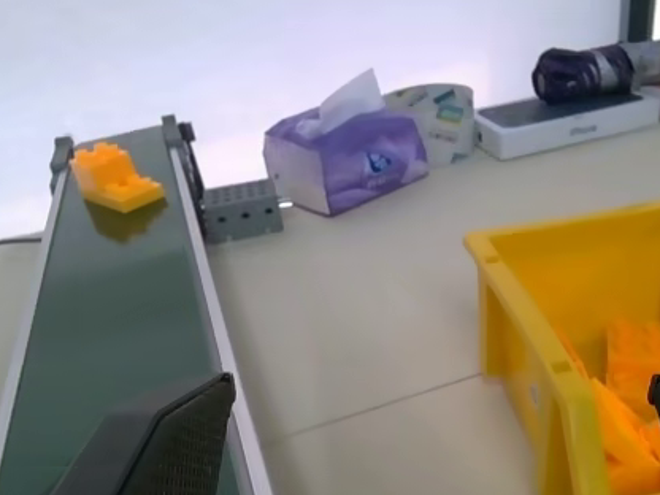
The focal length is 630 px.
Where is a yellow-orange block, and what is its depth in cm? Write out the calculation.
Pixel: (108, 180)
Edge pixels: (94, 200), (132, 162)
Size in pixels = sqrt((132 - 94)^2 + (200 - 162)^2) = 54 px
Real size ≈ 4.1 cm
Distance from the camera = focal length * real size / size in pixels = 630 * 4.1 / 54 = 47.8 cm
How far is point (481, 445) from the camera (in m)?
0.307
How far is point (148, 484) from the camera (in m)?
0.069
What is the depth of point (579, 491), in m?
0.212
